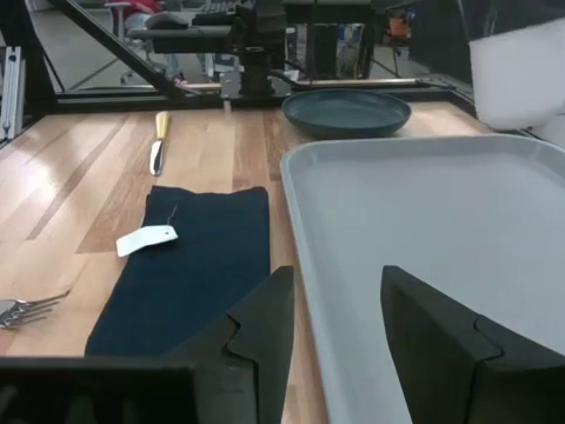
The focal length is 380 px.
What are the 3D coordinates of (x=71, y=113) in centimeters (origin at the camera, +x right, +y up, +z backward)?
(-36.5, 17.0, -67.8)

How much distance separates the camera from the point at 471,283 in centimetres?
29.5

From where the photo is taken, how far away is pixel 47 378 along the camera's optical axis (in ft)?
0.12

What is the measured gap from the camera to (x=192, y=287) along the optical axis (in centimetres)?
29.3

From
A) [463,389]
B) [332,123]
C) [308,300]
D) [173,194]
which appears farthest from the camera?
[332,123]

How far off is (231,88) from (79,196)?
366 mm

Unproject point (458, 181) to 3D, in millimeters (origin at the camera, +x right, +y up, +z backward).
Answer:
(206, 35, -438)

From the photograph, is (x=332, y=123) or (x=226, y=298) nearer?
(x=226, y=298)

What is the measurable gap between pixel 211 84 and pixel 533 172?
0.57m

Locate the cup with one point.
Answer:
[518, 71]

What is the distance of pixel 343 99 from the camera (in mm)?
647

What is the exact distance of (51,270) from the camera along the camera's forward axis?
1.060ft

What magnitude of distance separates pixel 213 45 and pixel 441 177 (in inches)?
33.95

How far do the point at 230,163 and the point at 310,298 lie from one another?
0.922ft

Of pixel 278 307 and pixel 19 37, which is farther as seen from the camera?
pixel 19 37

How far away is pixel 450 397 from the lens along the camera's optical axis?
6.5 cm

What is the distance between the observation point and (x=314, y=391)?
0.22m

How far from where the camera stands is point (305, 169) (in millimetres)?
469
